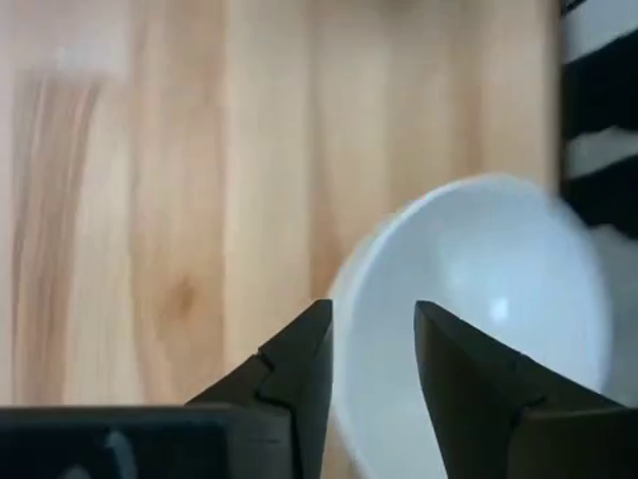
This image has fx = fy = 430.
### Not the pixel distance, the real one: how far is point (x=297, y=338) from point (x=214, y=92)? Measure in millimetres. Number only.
169

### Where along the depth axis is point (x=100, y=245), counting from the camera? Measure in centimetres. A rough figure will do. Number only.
19

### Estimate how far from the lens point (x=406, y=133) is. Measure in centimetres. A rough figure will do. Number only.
26

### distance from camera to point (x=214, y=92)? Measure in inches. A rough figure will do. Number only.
8

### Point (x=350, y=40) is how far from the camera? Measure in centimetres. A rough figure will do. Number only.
24

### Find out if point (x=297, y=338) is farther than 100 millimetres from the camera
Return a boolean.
false

